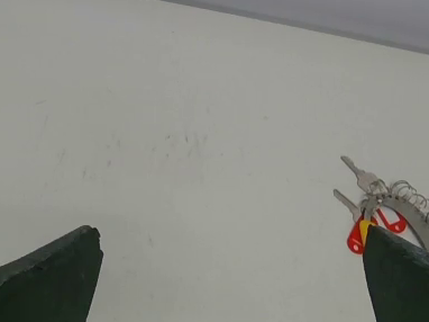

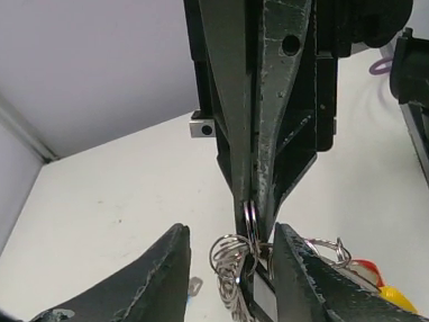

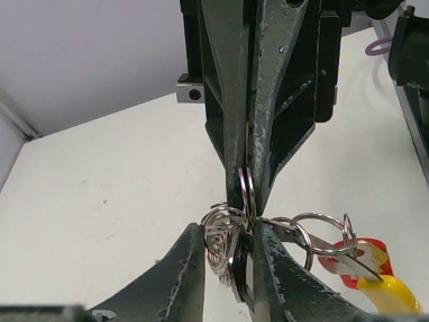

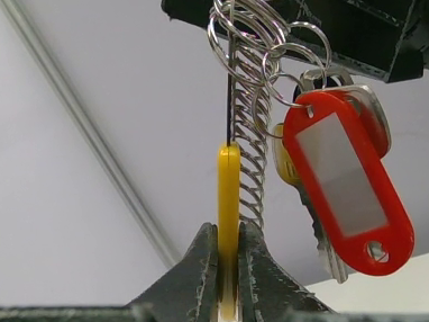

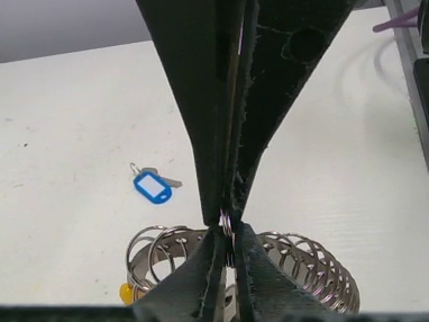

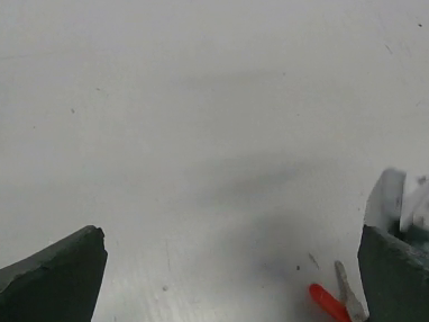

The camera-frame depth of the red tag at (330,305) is 33.7 cm.
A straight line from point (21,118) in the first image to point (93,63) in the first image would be 10.8 cm long.
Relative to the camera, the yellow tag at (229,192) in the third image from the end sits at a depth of 11.5 cm.
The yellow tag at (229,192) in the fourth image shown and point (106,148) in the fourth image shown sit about 91.0 cm from each other.
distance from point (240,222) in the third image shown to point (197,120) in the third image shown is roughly 57.1 cm
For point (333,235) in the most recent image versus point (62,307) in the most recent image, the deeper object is point (333,235) in the most recent image.
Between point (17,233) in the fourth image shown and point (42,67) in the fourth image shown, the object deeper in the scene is point (42,67) in the fourth image shown.
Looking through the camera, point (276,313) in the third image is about 7.8 cm away.
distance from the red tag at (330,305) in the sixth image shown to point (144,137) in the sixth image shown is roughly 19.5 cm
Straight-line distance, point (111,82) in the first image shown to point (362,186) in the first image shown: 30.2 cm.
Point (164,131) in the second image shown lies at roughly 81.3 cm from the camera.
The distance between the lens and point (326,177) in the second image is 55.9 cm.
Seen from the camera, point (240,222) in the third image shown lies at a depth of 15.0 cm.
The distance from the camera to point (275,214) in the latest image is 35.9 cm.
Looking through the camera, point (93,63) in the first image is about 51.8 cm away.
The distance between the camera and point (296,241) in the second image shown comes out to 12.3 cm.
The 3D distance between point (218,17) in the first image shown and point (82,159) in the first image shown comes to 28.7 cm.
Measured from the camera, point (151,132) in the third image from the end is 93.3 cm away.
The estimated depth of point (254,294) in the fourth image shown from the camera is 8.6 cm.
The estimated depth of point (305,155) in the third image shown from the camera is 56.1 cm.
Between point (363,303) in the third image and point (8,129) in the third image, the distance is 79.4 cm.
